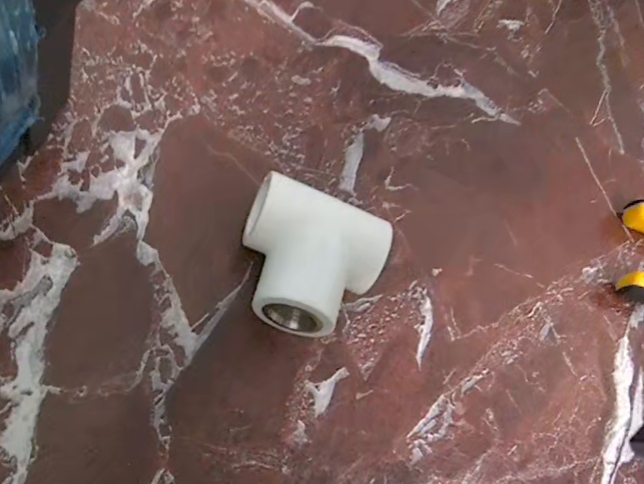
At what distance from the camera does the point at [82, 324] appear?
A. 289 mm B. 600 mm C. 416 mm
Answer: A
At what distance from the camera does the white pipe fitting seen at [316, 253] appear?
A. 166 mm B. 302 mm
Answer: B
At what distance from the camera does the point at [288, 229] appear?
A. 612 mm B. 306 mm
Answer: B
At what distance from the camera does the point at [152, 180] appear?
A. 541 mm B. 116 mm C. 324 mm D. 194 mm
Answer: C
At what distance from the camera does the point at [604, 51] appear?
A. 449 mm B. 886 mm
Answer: A
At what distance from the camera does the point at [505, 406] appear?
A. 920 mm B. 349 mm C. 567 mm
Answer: B
